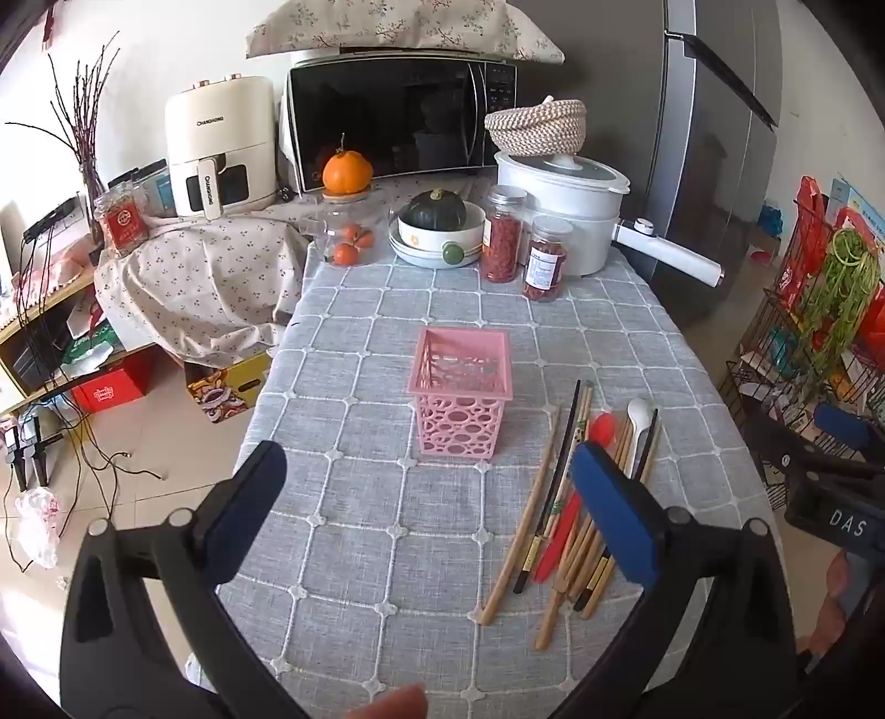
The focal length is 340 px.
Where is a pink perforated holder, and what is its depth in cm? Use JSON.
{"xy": [453, 415], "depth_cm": 26.6}
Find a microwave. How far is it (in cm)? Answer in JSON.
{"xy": [413, 110], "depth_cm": 51.7}
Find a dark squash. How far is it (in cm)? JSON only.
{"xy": [441, 210], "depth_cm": 51.0}
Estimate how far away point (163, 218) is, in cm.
52.1
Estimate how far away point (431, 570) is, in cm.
22.7
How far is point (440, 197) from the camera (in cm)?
51.7
